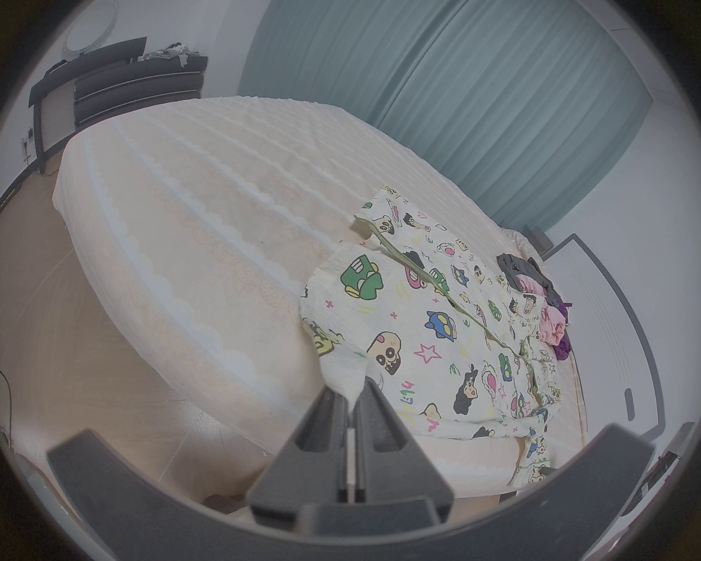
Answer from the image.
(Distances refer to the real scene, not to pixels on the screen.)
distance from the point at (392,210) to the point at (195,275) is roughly 31 cm
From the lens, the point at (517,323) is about 35 cm away.
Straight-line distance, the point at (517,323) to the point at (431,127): 149 cm.
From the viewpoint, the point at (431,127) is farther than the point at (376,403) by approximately 106 cm.
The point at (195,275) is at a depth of 12 cm.
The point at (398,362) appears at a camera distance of 16 cm.
